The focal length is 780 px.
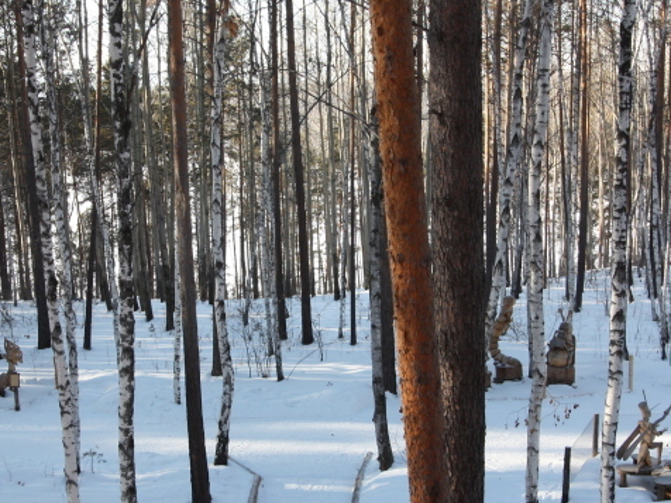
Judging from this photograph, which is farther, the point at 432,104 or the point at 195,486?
the point at 195,486

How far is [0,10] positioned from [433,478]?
22.7 meters

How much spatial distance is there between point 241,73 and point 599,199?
68.6ft

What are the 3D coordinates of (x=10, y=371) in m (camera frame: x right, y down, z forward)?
(-6.95, 2.56, 16.18)

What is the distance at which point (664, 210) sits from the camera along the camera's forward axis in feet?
88.6

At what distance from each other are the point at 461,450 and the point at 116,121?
15.1ft

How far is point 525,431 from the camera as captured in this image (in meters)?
14.0

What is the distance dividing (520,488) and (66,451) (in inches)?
266

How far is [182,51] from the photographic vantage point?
33.0 ft

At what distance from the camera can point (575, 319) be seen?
23404 mm

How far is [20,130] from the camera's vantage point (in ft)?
78.7

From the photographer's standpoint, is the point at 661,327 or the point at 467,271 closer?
the point at 467,271

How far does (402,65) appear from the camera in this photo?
3249 millimetres

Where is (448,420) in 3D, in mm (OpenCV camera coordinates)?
(638, 963, 4414)

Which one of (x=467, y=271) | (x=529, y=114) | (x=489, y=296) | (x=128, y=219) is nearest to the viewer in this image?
(x=467, y=271)

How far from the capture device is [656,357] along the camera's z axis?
63.7ft

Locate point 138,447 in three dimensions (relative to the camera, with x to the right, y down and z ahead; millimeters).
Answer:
(-3449, 3433, 13295)

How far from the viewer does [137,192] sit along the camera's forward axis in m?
27.7

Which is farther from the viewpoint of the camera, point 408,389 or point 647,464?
point 647,464

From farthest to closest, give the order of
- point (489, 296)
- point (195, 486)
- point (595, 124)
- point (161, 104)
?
point (595, 124)
point (161, 104)
point (489, 296)
point (195, 486)

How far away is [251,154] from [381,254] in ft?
44.2

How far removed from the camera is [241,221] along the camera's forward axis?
3008 cm

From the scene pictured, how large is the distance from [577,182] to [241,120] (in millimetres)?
12907
